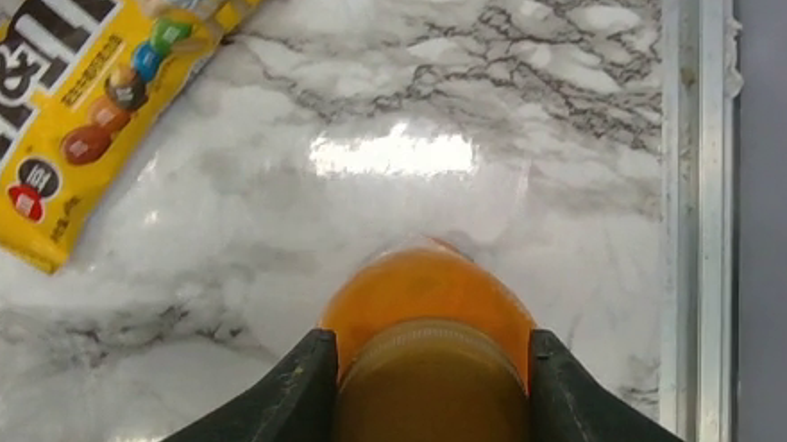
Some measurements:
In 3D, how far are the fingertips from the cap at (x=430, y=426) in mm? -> about 31 millimeters
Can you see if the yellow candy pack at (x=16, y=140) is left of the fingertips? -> yep
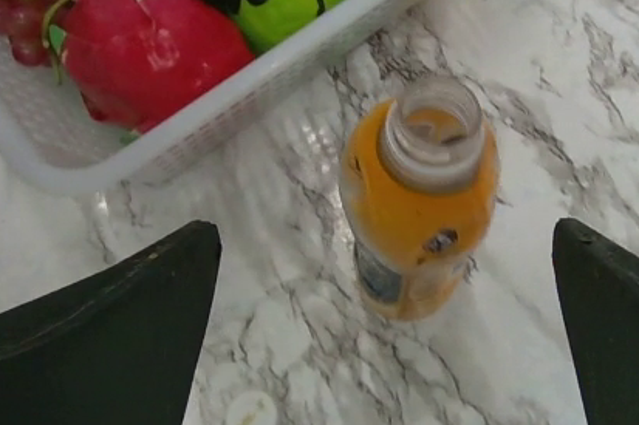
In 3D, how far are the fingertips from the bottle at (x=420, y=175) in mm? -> about 43 millimeters
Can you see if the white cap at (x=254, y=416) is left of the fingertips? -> yep
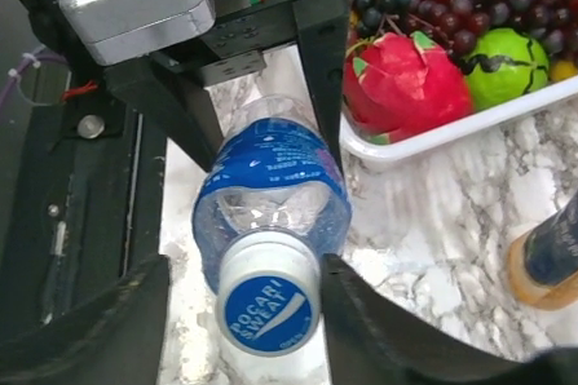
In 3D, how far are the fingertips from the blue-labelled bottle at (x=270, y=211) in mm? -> about 24 millimeters
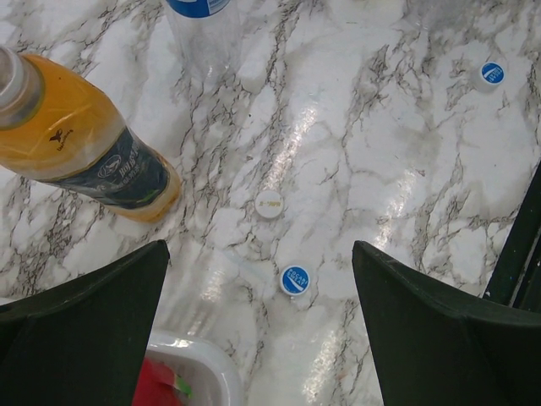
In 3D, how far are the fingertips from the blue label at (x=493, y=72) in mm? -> about 363 millimeters
